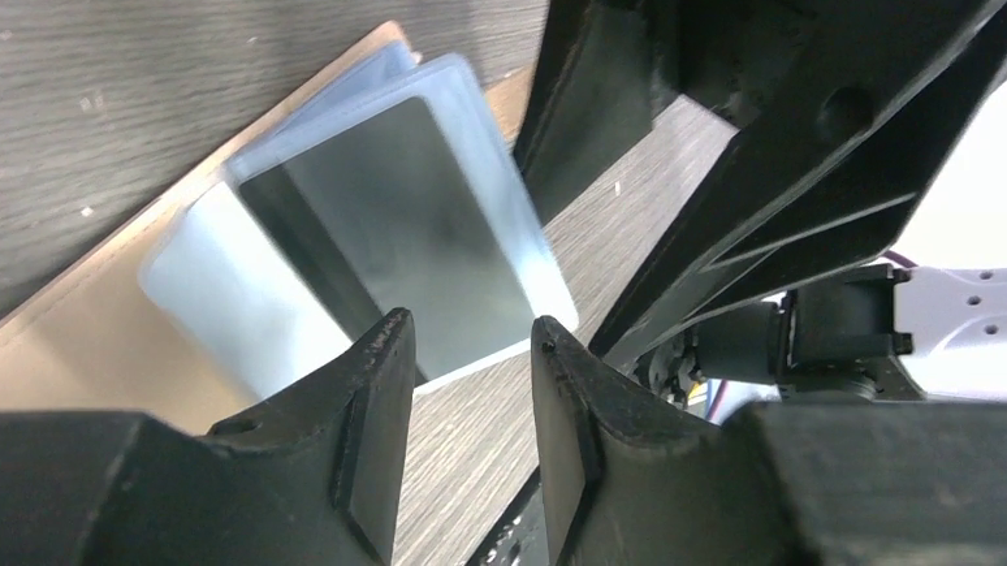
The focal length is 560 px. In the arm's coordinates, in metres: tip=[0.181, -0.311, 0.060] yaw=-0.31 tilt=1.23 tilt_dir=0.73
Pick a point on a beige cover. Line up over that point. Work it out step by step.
Beige cover: at (70, 344)
Where the gripper would land: (350, 321)
Error right in the picture ≈ -0.076 m
Error up in the picture ≈ -0.003 m
Picture right, in the arm's axes = (cos(yaw), sin(yaw)) = (cos(-0.31), sin(-0.31)) = (0.952, -0.305)
Picture up, in the arm's axes = (-sin(yaw), cos(yaw)) = (0.305, 0.952)
Move = error right × picture right + error up × picture up = -0.076 × (0.952, -0.305) + (-0.003) × (0.305, 0.952) = (-0.073, 0.020) m
Goal = tip + move = (0.181, -0.311) + (-0.073, 0.020) = (0.108, -0.291) m
Length of the move = √((-0.073)² + 0.020²) = 0.076 m
Lined up before the move (within 0.02 m)? 0.076 ≥ 0.02, so no
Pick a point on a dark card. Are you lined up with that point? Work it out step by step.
Dark card: at (403, 220)
Where the gripper would land: (350, 321)
Error right in the picture ≈ -0.010 m (as if seen from straight overhead; perspective puts the point's pixel right of the landing spot)
Error up in the picture ≈ 0.027 m
Picture right, in the arm's axes = (cos(yaw), sin(yaw)) = (cos(-0.31), sin(-0.31)) = (0.952, -0.305)
Picture up, in the arm's axes = (-sin(yaw), cos(yaw)) = (0.305, 0.952)
Move = error right × picture right + error up × picture up = -0.010 × (0.952, -0.305) + 0.027 × (0.305, 0.952) = (-0.001, 0.029) m
Goal = tip + move = (0.181, -0.311) + (-0.001, 0.029) = (0.180, -0.282) m
Length of the move = √((-0.001)² + 0.029²) = 0.029 m
Lined up (within 0.02 m)? 0.029 ≥ 0.02, so no
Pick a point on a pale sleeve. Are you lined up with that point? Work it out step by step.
Pale sleeve: at (221, 299)
Where the gripper would land: (350, 321)
Error right in the picture ≈ -0.045 m
Error up in the picture ≈ 0.007 m
Picture right, in the arm's axes = (cos(yaw), sin(yaw)) = (cos(-0.31), sin(-0.31)) = (0.952, -0.305)
Picture up, in the arm's axes = (-sin(yaw), cos(yaw)) = (0.305, 0.952)
Move = error right × picture right + error up × picture up = -0.045 × (0.952, -0.305) + 0.007 × (0.305, 0.952) = (-0.041, 0.020) m
Goal = tip + move = (0.181, -0.311) + (-0.041, 0.020) = (0.140, -0.291) m
Length of the move = √((-0.041)² + 0.020²) = 0.046 m
Lined up (within 0.02 m)? 0.046 ≥ 0.02, so no
